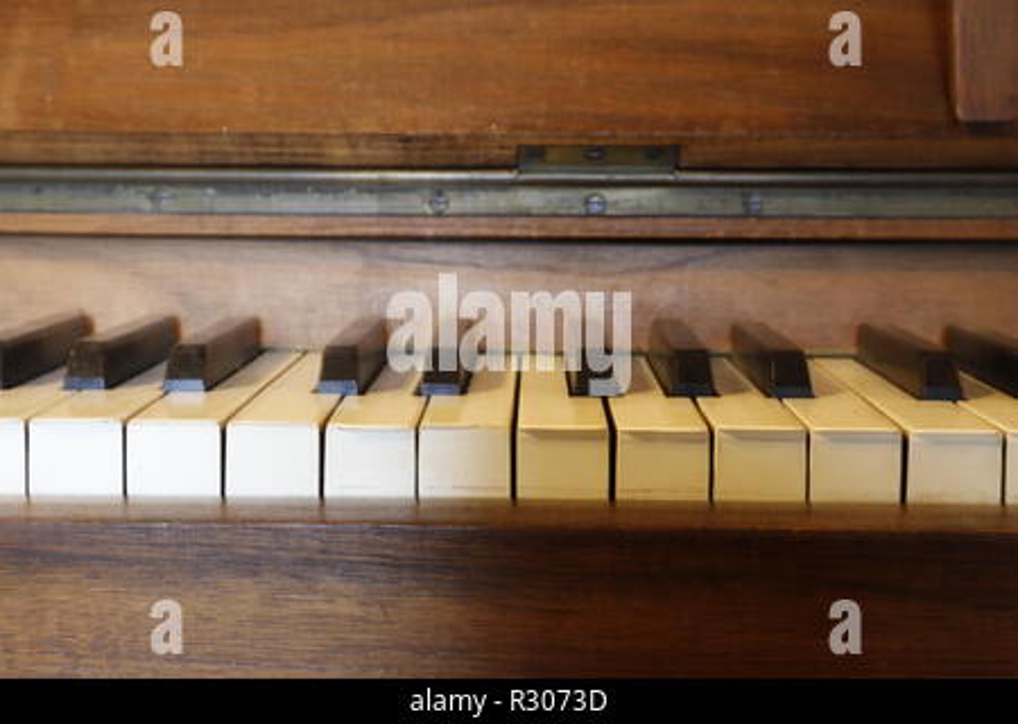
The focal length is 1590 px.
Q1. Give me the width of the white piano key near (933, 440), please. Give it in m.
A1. roughly 0.027 meters

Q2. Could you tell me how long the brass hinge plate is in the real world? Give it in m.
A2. roughly 0.046 meters

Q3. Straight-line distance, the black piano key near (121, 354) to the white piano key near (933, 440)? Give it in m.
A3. roughly 0.224 meters

